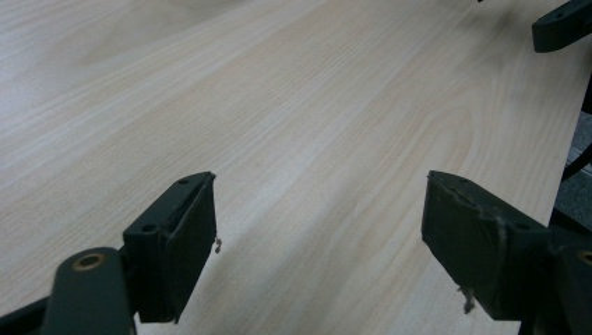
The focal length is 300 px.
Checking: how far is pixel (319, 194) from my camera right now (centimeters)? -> 14.2 centimetres
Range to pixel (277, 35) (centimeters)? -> 20.2 centimetres
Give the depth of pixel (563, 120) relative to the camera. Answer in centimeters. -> 19.7 centimetres
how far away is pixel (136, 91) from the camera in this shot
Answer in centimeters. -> 16.0 centimetres
